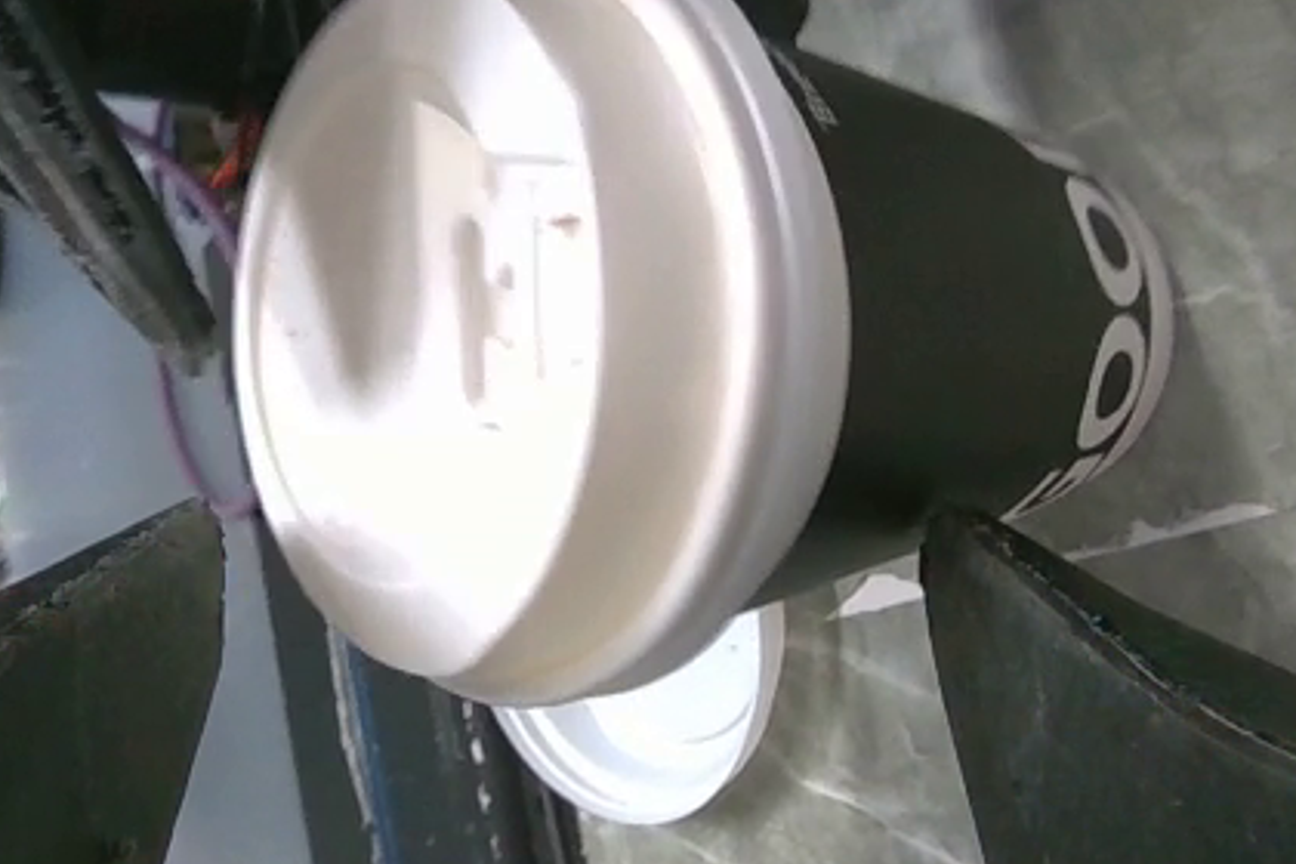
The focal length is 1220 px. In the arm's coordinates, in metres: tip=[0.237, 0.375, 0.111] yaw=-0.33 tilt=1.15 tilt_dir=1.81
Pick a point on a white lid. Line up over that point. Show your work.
White lid: at (544, 291)
Going straight down, the gripper lands at: (574, 529)
Offset right in the image ≈ 0.028 m (measured parallel to the ground, though from here the point appears left of the landing spot)
Offset up in the image ≈ 0.026 m
Image right, in the arm's axes = (cos(yaw), sin(yaw)) = (cos(-0.33), sin(-0.33)) = (0.946, -0.324)
Image up, in the arm's axes = (-sin(yaw), cos(yaw)) = (0.324, 0.946)
Move = offset right * image right + offset up * image up = 0.028 * (0.946, -0.324) + 0.026 * (0.324, 0.946) = (0.035, 0.016) m
Goal = tip + move = (0.237, 0.375) + (0.035, 0.016) = (0.272, 0.391) m
Distance to move = sqrt(0.035^2 + 0.016^2) = 0.038 m
Already lined up (within 0.02 m)? 0.038 >= 0.02, so no
